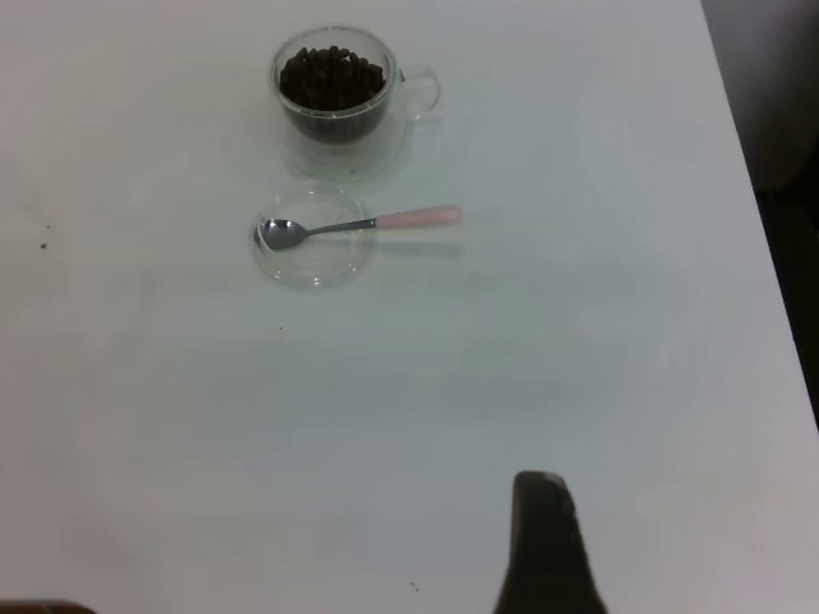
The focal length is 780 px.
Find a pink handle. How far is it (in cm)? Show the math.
Location: (448, 214)
Edges: (376, 222), (460, 213)
Size in the image = √((460 − 376)² + (222 − 213)²) = 84 px
Actual size ≈ 6.0 cm
Depth = focal length × actual size ÷ size in the image = 780 × 6.0 ÷ 84 = 55.7 cm
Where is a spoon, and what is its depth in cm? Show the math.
Location: (279, 233)
Edges: (260, 235), (458, 220)
Size in the image = √((458 − 260)² + (235 − 220)²) = 199 px
Actual size ≈ 14.0 cm
Depth = focal length × actual size ÷ size in the image = 780 × 14.0 ÷ 199 = 54.9 cm
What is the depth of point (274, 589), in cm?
43.8
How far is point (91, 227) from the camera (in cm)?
55.8
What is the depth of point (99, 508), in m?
0.461
